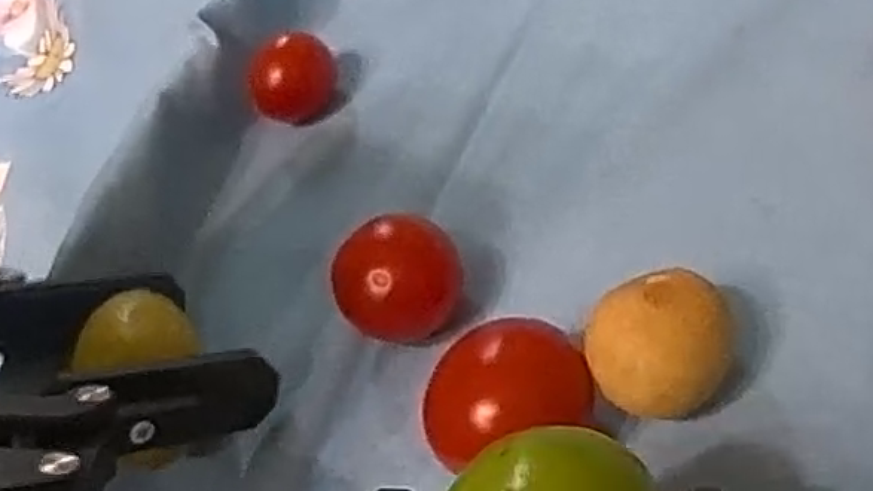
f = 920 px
In a left-right mirrored copy of this photo, which side shows the tan fruit at 658,341, left or right?
Answer: Left
Counting pixel columns from the left edge, does the tan fruit at 658,341 come after the middle column?
Answer: Yes
